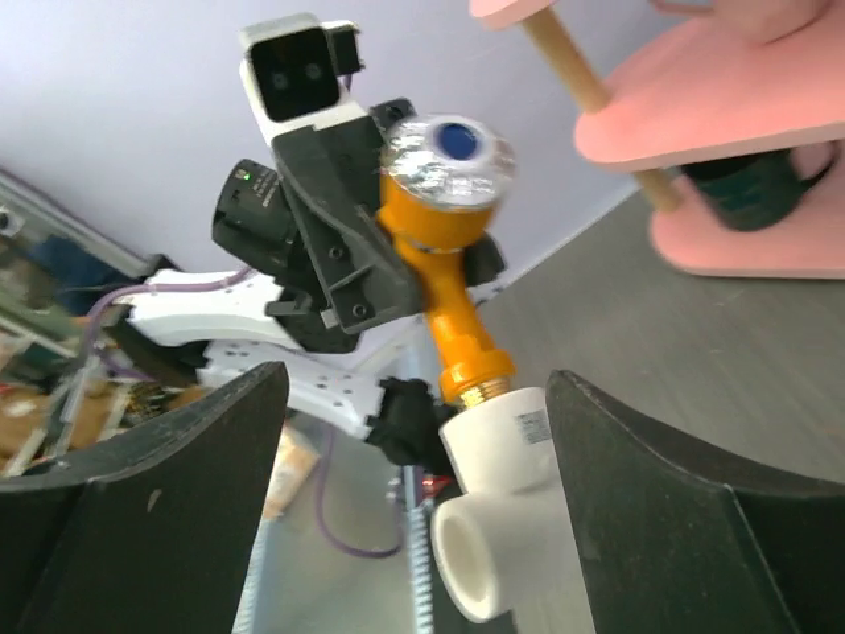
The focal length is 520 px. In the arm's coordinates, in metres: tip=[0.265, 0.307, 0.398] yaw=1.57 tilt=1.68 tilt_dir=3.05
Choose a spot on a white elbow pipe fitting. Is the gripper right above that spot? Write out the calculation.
White elbow pipe fitting: at (503, 551)
Where the gripper would land: (468, 421)
Offset right in the image ≈ 0.002 m
Offset up in the image ≈ -0.039 m
Image right, in the arm's axes = (cos(yaw), sin(yaw)) = (cos(1.57), sin(1.57)) = (0.001, 1.000)
Image up, in the arm's axes = (-sin(yaw), cos(yaw)) = (-1.000, 0.001)
Move = offset right × image right + offset up × image up = 0.002 × (0.001, 1.000) + (-0.039) × (-1.000, 0.001) = (0.039, 0.002) m
New position = tip + move = (0.265, 0.307) + (0.039, 0.002) = (0.304, 0.309) m
Distance to move = √(0.039² + 0.002²) = 0.039 m
Lined up (within 0.02 m)? 0.039 ≥ 0.02, so no
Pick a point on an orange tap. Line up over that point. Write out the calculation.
Orange tap: at (446, 172)
Where the gripper would land: (468, 421)
Offset right in the image ≈ 0.036 m, after correcting for the viewing angle (in raw pixels, the point is left of the landing spot)
Offset up in the image ≈ 0.037 m
Image right, in the arm's axes = (cos(yaw), sin(yaw)) = (cos(1.57), sin(1.57)) = (0.001, 1.000)
Image up, in the arm's axes = (-sin(yaw), cos(yaw)) = (-1.000, 0.001)
Move = offset right × image right + offset up × image up = 0.036 × (0.001, 1.000) + 0.037 × (-1.000, 0.001) = (-0.037, 0.036) m
New position = tip + move = (0.265, 0.307) + (-0.037, 0.036) = (0.228, 0.343) m
Distance to move = √((-0.037)² + 0.036²) = 0.052 m
Lined up to begin with (within 0.02 m)? 0.052 ≥ 0.02, so no
